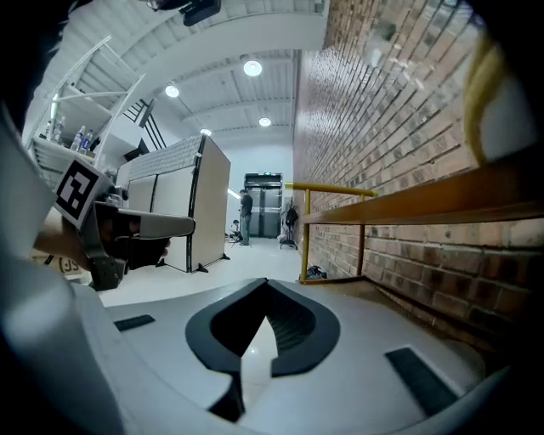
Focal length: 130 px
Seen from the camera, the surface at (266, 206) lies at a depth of 5.923 metres.
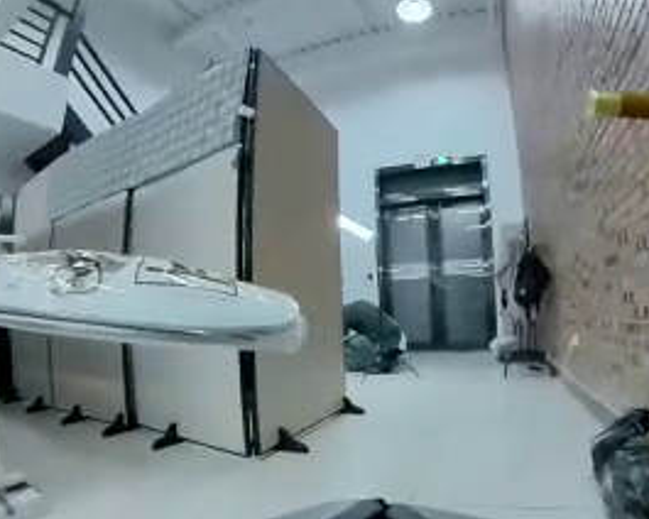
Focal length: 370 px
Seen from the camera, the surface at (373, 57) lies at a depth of 6.441 metres.
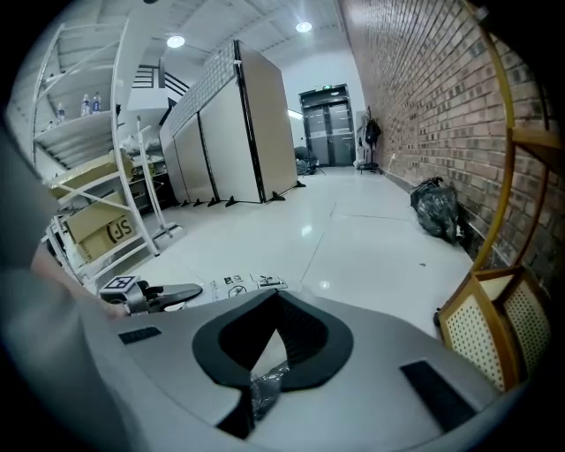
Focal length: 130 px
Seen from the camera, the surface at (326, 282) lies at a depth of 0.409 metres.
